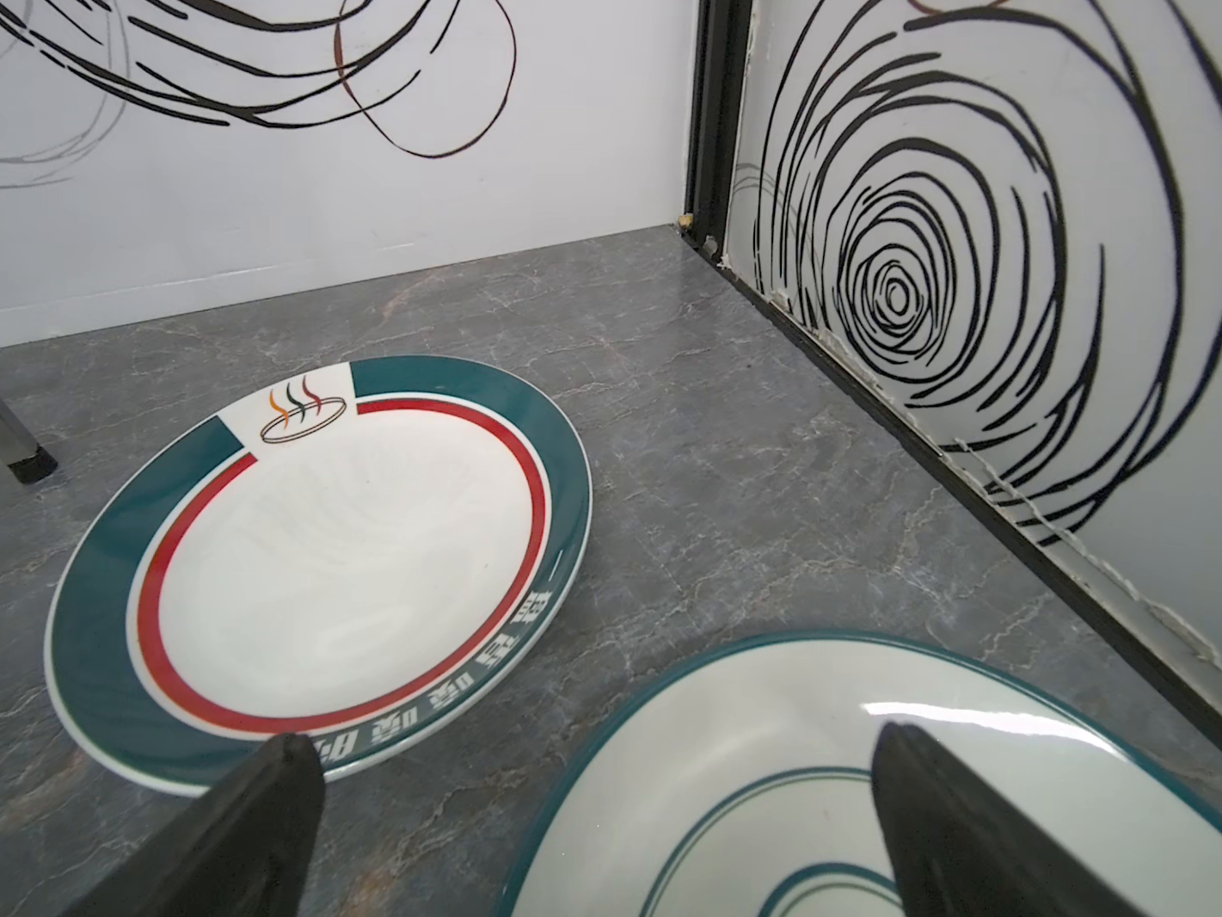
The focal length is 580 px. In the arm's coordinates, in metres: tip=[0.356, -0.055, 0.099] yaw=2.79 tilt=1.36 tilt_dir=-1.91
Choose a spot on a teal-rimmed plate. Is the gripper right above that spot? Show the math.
Teal-rimmed plate: pixel (323, 570)
Going straight down, the gripper lands at: (605, 902)
Gap right in the image ≈ -0.110 m
Gap up in the image ≈ 0.105 m
Image right, in the arm's axes = (cos(yaw), sin(yaw)) = (cos(2.79), sin(2.79)) = (-0.939, 0.344)
Image up, in the arm's axes = (-sin(yaw), cos(yaw)) = (-0.344, -0.939)
Move = gap right * image right + gap up * image up = -0.110 * (-0.939, 0.344) + 0.105 * (-0.344, -0.939) = (0.067, -0.136) m
Target = tip + move = (0.356, -0.055) + (0.067, -0.136) = (0.423, -0.191) m
Length of the move = sqrt(0.067^2 + (-0.136)^2) = 0.152 m
Lined up (within 0.02 m)? 0.152 >= 0.02, so no
